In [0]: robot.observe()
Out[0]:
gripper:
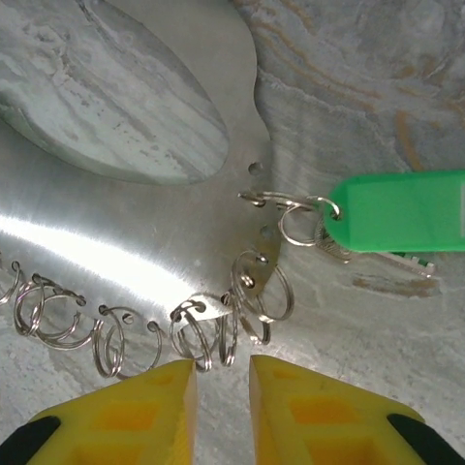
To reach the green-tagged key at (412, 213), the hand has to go right.
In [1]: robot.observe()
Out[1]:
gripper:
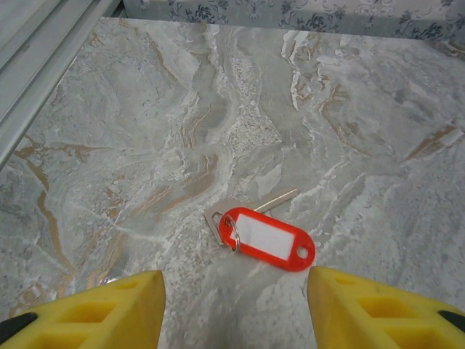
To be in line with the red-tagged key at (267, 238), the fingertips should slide 1.6 centimeters right.
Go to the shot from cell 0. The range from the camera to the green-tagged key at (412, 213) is 10.3 centimeters.
